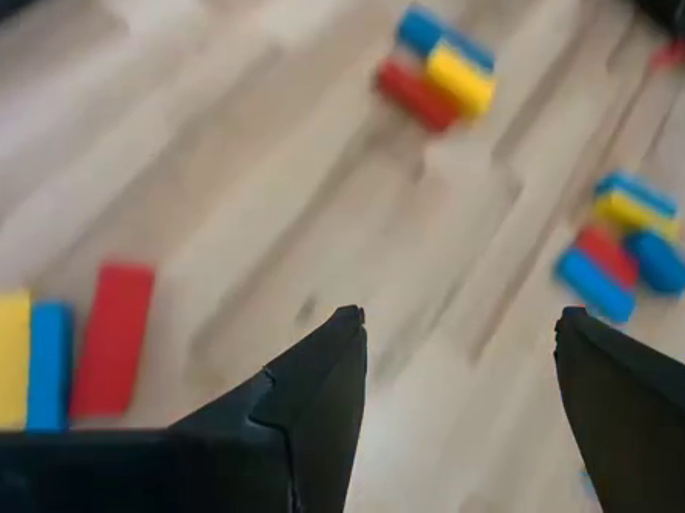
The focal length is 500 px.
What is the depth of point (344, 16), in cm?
42.4
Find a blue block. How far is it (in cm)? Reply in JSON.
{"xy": [49, 380], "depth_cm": 27.2}
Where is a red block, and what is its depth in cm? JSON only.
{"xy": [125, 287], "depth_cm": 30.5}
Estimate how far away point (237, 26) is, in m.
0.388
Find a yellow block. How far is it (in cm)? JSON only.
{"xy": [5, 307], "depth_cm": 27.8}
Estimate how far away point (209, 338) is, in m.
0.327
